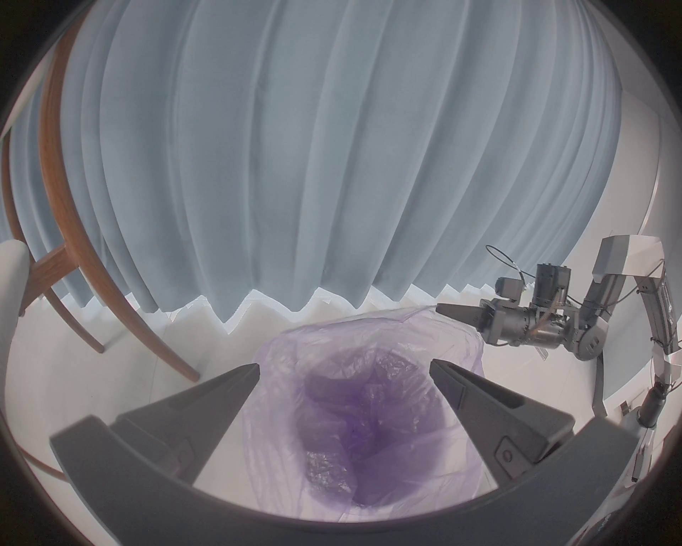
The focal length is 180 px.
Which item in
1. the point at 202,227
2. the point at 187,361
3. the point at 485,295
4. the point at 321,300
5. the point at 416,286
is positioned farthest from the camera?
the point at 485,295

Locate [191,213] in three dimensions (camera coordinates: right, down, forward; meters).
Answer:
(-0.244, -0.098, 0.242)

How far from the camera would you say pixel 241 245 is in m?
0.398

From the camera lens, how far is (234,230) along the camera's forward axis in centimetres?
35.8

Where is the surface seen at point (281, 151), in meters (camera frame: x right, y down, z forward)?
(-0.100, -0.205, 0.268)

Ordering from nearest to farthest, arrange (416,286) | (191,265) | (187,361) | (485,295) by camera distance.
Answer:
1. (187,361)
2. (191,265)
3. (416,286)
4. (485,295)

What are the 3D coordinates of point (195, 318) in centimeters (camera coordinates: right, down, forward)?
(-41.7, 13.0, 44.0)

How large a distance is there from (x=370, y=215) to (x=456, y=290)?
27.78 inches

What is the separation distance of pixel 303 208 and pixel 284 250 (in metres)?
0.112

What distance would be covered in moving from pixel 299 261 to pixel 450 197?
395 mm

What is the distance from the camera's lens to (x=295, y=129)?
0.792 ft

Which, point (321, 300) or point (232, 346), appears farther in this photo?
point (321, 300)

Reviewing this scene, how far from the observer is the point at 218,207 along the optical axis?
0.292 m

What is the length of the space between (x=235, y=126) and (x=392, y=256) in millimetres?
509

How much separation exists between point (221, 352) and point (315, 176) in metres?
0.458

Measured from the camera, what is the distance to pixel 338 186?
0.381m

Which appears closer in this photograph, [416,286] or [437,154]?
[437,154]

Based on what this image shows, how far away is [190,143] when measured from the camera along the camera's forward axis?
0.597 ft

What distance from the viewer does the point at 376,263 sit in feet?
1.472

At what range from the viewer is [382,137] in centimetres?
30.5

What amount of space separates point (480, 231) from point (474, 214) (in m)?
0.062

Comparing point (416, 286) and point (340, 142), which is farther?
point (416, 286)

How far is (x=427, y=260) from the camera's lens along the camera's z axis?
64.9cm
